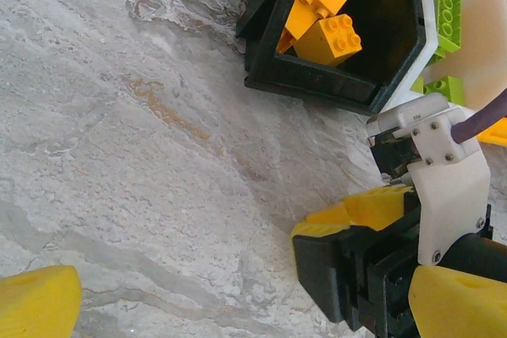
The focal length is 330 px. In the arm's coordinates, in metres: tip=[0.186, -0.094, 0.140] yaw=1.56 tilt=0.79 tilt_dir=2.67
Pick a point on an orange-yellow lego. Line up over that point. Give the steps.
Orange-yellow lego: at (331, 42)
Spot straight below the gripper: (159, 260)
Error right in the image ≈ 0.112 m
Error up in the image ≈ 0.159 m
Image right, in the arm's axes = (cos(yaw), sin(yaw)) = (cos(1.56), sin(1.56)) = (0.011, 1.000)
Image up, in the arm's axes = (-sin(yaw), cos(yaw)) = (-1.000, 0.011)
Move = error right * image right + error up * image up = 0.112 * (0.011, 1.000) + 0.159 * (-1.000, 0.011) = (-0.158, 0.114) m
Goal = tip + move = (0.186, -0.094) + (-0.158, 0.114) = (0.028, 0.020) m
Distance to move = sqrt((-0.158)^2 + 0.114^2) = 0.195 m
Already lined up (within 0.02 m)? 0.195 >= 0.02, so no
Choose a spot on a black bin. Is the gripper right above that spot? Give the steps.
Black bin: at (383, 7)
Spot straight below the gripper: (159, 260)
Error right in the image ≈ 0.155 m
Error up in the image ≈ 0.194 m
Image right, in the arm's axes = (cos(yaw), sin(yaw)) = (cos(1.56), sin(1.56)) = (0.011, 1.000)
Image up, in the arm's axes = (-sin(yaw), cos(yaw)) = (-1.000, 0.011)
Move = error right * image right + error up * image up = 0.155 * (0.011, 1.000) + 0.194 * (-1.000, 0.011) = (-0.192, 0.157) m
Goal = tip + move = (0.186, -0.094) + (-0.192, 0.157) = (-0.006, 0.063) m
Distance to move = sqrt((-0.192)^2 + 0.157^2) = 0.248 m
Lined up (within 0.02 m)? 0.248 >= 0.02, so no
